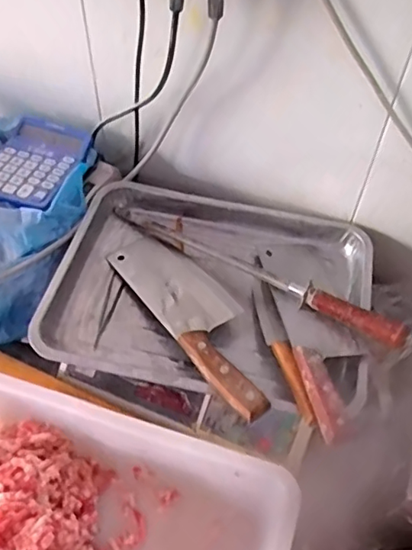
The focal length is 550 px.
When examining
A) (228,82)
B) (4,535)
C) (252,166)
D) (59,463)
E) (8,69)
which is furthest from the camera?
(8,69)

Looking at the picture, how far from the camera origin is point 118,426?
0.581 meters

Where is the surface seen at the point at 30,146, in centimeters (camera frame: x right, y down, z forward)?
(-25.6, -18.9, 79.9)

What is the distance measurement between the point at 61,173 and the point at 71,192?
0.052 meters

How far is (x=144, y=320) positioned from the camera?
0.699 metres

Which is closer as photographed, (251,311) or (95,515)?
(95,515)

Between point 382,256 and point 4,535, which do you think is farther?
point 382,256

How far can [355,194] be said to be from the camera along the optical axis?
730mm

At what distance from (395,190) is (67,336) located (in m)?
0.453

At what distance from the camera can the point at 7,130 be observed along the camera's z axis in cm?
83.1

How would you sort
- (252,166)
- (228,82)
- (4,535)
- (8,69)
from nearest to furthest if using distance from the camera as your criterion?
1. (4,535)
2. (228,82)
3. (252,166)
4. (8,69)

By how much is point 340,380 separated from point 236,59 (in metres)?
0.409

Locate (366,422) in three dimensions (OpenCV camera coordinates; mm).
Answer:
(200, 184, 690)

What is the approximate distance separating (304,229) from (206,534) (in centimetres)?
40.8

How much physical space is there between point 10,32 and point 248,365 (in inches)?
34.43

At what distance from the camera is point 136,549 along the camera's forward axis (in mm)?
619

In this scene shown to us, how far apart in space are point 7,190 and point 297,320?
0.427 meters

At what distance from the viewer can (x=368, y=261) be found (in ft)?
2.359

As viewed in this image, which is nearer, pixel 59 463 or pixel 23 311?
pixel 59 463

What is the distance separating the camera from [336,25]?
0.559m

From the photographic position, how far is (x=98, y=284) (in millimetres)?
744

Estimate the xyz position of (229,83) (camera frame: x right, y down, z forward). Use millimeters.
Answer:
(30, -249, 697)

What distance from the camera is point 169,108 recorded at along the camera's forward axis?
0.734 metres
